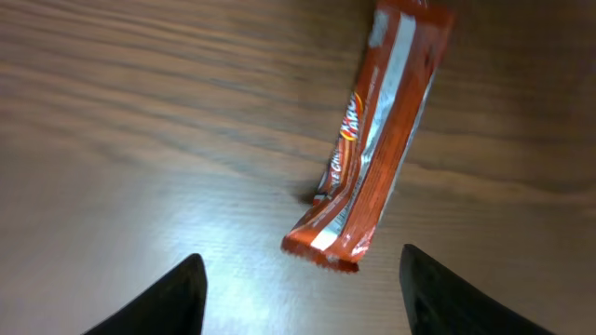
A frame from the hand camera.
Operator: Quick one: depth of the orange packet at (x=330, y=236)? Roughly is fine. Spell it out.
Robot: eighteen centimetres
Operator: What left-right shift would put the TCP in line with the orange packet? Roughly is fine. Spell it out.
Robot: right: two centimetres
